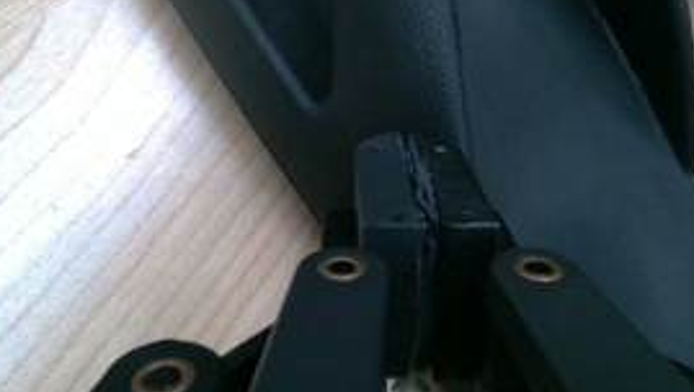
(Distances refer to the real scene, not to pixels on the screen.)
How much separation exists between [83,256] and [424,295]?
0.254 ft

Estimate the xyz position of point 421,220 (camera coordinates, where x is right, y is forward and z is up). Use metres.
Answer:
(0.011, 0.079, -0.003)

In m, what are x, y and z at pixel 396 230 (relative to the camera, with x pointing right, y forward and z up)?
(0.007, 0.078, -0.005)

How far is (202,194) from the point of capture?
13.0 centimetres

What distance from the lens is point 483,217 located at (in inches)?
3.06

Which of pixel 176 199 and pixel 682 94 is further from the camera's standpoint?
pixel 682 94

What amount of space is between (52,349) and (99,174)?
1.48 inches

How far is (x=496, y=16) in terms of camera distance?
6.43 inches

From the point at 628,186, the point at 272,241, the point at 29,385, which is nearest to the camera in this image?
the point at 29,385

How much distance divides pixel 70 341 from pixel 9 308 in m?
0.014

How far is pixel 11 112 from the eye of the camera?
120mm

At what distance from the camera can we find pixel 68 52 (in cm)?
12.6

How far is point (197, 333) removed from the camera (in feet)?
0.407

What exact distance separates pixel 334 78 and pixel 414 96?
0.015 metres

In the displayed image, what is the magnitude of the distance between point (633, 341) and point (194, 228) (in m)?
0.095

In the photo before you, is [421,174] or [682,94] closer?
[421,174]

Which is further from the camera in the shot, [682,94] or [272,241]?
[682,94]

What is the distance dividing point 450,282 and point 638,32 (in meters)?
0.136

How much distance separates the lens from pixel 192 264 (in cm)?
12.7

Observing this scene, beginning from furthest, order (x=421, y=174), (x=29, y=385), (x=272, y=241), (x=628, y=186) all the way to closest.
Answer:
(x=628, y=186) → (x=272, y=241) → (x=29, y=385) → (x=421, y=174)

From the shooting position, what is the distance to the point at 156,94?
131mm

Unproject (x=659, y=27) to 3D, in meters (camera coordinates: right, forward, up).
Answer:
(0.095, 0.167, 0.051)

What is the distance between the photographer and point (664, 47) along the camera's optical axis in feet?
0.556
